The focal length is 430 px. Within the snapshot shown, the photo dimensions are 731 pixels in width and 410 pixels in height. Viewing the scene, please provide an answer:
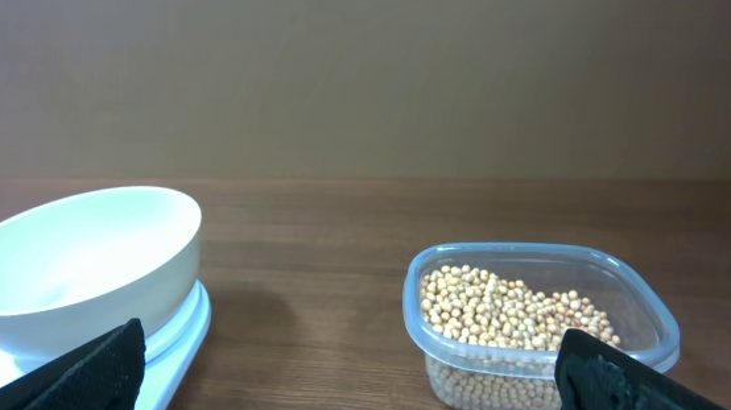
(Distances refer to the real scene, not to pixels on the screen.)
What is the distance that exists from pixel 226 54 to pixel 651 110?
1.873ft

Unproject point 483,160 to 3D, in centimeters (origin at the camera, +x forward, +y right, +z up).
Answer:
(61.6, 16.9, 6.5)

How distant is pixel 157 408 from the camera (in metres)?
0.28

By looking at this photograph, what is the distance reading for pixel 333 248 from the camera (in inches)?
18.58

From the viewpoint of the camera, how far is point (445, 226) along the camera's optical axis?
1.676ft

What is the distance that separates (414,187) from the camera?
1.988ft

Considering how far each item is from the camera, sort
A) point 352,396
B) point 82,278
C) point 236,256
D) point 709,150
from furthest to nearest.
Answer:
point 709,150 > point 236,256 > point 82,278 > point 352,396

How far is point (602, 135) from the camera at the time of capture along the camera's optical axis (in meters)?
0.59

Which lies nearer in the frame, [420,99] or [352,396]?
[352,396]

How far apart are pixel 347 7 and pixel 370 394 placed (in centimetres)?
44.6

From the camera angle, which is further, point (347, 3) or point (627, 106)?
point (627, 106)

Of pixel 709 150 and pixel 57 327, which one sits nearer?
pixel 57 327

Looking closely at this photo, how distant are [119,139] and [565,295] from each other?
636mm

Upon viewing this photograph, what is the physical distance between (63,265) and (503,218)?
0.46 metres

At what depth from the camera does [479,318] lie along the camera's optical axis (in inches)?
11.03

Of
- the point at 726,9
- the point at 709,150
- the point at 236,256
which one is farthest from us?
the point at 709,150

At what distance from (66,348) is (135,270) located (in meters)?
0.11

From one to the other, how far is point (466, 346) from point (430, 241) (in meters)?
0.24

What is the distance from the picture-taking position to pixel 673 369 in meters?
0.32

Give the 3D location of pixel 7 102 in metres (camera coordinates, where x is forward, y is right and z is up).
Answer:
(0.622, -0.545, 0.157)

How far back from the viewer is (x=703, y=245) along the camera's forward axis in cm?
46.2

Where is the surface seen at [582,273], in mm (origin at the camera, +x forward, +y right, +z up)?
(328, 164, -52)

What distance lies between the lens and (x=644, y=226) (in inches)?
19.71
